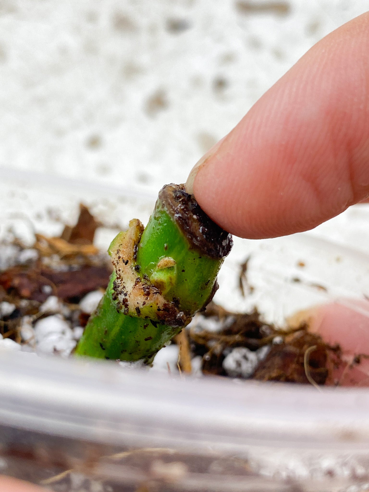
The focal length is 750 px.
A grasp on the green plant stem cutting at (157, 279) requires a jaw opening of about 16 mm.
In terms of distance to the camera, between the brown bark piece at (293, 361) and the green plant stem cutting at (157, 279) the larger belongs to the brown bark piece.
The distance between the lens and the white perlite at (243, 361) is 140 mm.
